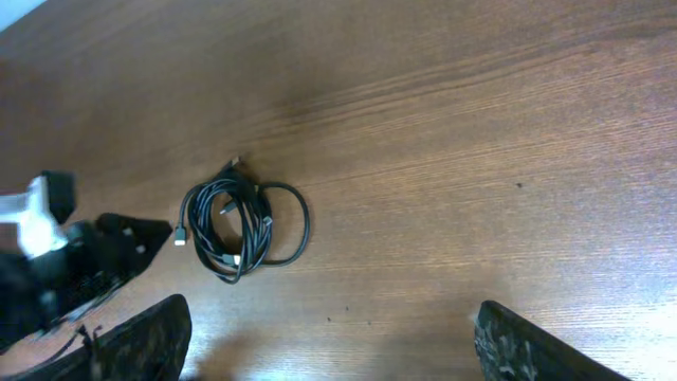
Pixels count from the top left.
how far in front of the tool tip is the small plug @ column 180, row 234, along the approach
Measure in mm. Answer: around 337 millimeters
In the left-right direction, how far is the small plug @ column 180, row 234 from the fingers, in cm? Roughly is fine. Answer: 22 centimeters to the left
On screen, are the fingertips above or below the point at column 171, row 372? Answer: above
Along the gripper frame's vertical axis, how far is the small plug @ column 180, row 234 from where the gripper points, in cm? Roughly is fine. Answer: 19 centimeters down
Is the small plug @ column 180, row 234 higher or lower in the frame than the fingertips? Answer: higher
